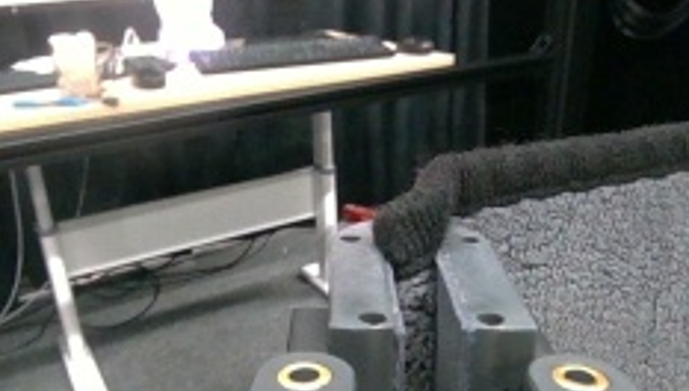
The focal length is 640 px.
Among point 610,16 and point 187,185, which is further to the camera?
point 187,185

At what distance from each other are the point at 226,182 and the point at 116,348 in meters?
0.670

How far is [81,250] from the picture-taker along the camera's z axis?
61.00 inches

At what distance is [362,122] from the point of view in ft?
7.521

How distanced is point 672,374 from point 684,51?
137.2 cm

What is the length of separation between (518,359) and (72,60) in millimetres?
1173

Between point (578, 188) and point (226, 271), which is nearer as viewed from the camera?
point (578, 188)

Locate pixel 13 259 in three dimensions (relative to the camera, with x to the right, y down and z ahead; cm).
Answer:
(-93.1, 18.0, 178.4)

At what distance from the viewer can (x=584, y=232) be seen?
0.125 metres

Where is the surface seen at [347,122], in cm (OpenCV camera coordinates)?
(1.0, -24.8, 226.1)

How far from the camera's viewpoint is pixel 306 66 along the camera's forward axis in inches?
53.93

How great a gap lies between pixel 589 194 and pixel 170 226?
1.608 m

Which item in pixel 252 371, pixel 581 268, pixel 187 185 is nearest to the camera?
pixel 581 268

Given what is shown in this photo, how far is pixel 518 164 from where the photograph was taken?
0.123 m

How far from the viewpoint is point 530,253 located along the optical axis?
120 mm

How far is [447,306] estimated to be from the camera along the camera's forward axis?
3.42 inches

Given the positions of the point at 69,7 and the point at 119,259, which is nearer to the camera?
the point at 69,7

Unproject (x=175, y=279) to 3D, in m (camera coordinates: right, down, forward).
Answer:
(-0.532, 0.268, 2.011)

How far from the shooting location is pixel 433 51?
4.857ft

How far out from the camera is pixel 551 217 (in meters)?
0.123

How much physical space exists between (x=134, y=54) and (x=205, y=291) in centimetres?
81.0

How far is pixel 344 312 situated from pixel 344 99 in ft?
3.628

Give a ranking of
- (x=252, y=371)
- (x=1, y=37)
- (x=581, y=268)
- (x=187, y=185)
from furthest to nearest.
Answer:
(x=187, y=185) → (x=252, y=371) → (x=1, y=37) → (x=581, y=268)
